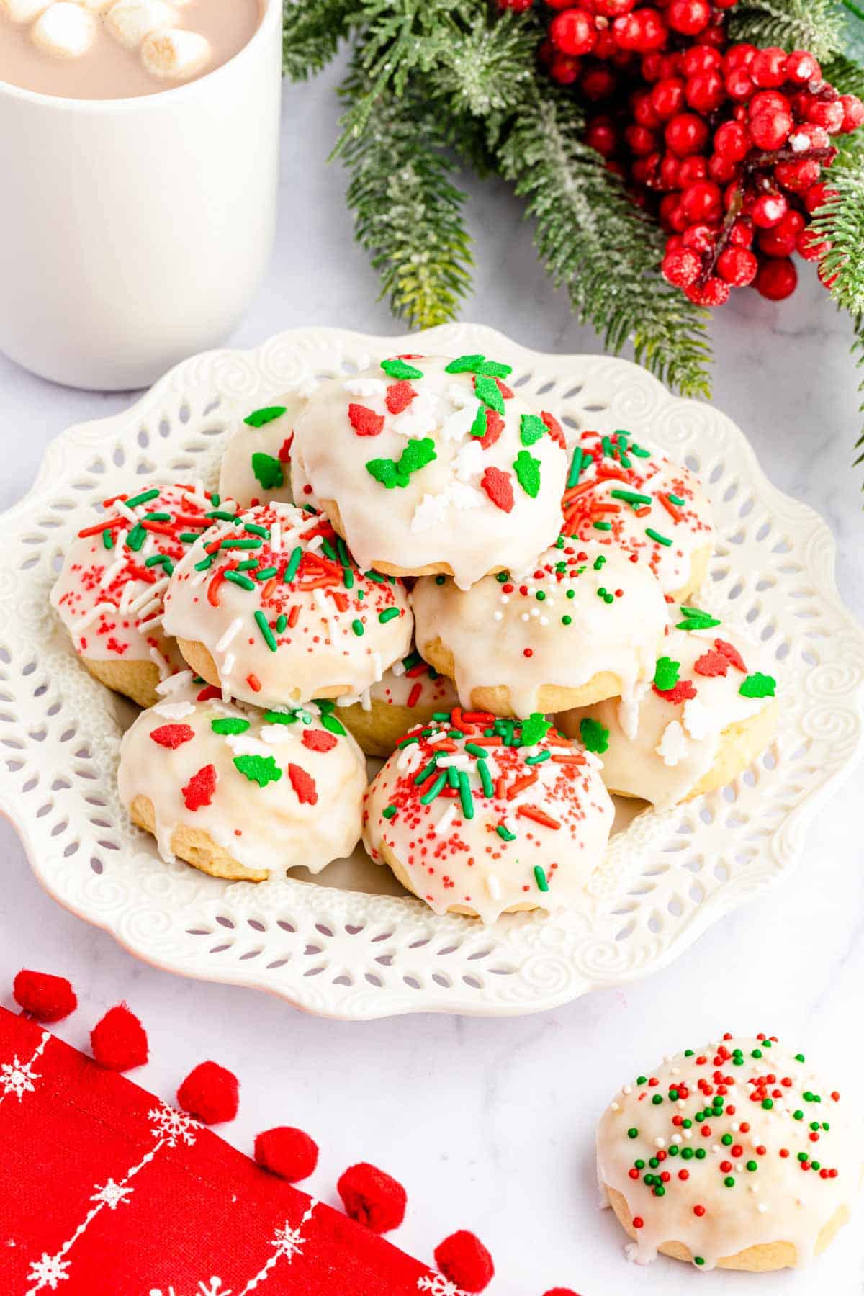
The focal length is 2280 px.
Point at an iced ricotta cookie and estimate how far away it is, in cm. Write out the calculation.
Pixel: (434, 466)
Edge pixels: (297, 423), (559, 505)
Size in pixels = √((559 − 297)² + (505 − 423)²) = 275 px
True size ≈ 6.2 cm
Depth = focal length × true size ÷ size in pixels = 2280 × 6.2 ÷ 275 = 51.4 cm
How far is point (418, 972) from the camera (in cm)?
50.1
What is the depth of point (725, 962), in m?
0.540
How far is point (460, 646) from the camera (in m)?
0.525
